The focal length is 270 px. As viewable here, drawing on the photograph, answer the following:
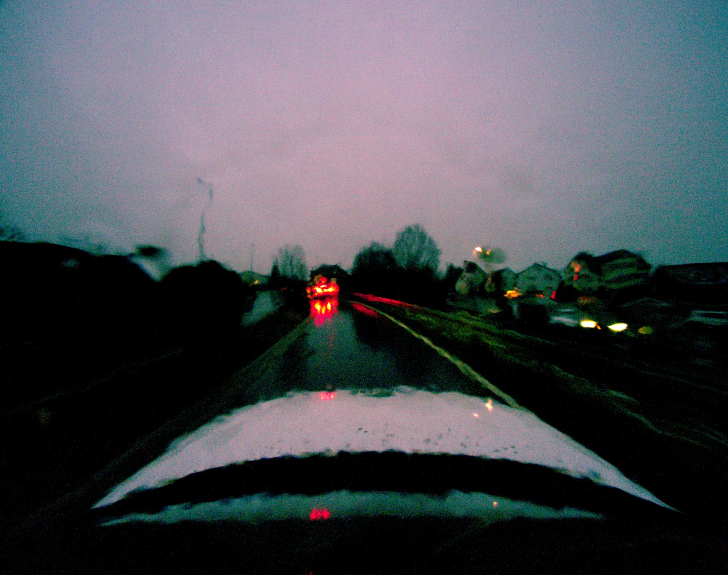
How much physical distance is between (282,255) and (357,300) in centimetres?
1453

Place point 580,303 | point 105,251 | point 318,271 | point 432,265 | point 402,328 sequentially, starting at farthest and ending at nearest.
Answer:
point 318,271, point 580,303, point 432,265, point 105,251, point 402,328

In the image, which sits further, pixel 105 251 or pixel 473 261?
pixel 105 251

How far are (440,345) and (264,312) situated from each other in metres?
6.96

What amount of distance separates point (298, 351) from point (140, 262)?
13.7 metres

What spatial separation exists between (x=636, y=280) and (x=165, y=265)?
101480mm

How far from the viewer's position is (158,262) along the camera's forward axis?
16.0 meters

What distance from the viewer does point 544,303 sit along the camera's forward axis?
2264 centimetres

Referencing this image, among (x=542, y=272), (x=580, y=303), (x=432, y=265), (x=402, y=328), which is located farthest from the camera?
(x=542, y=272)

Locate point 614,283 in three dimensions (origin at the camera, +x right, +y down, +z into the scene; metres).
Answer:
(66.08, -0.47, 73.39)

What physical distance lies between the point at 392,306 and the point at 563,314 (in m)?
12.8

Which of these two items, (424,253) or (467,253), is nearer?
(467,253)

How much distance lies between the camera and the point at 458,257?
276 inches

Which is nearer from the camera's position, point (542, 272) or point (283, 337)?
point (283, 337)

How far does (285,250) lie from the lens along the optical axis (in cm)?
1361

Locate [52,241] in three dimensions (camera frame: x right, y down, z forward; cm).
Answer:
(-1263, -174, 1088)

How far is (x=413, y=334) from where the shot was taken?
342 inches

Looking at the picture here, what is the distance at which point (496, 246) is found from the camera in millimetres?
6984

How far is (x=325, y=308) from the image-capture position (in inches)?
1396

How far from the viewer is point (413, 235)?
22975 millimetres

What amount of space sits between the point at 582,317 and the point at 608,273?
73.0 m

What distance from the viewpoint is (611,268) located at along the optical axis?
73808mm

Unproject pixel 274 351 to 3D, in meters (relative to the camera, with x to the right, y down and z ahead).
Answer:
(-2.14, 1.46, 6.18)
